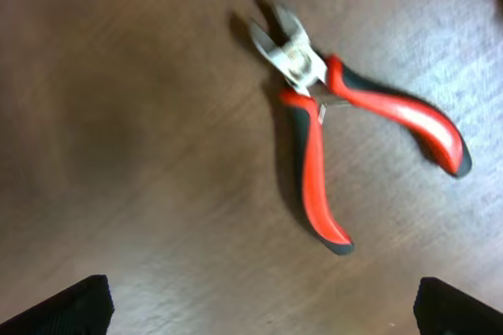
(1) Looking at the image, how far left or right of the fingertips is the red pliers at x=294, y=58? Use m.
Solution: Right: 0.012 m
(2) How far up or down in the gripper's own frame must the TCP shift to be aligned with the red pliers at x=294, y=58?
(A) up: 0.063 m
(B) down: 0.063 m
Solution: (A)
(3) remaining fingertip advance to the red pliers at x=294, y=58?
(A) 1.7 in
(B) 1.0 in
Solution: (A)
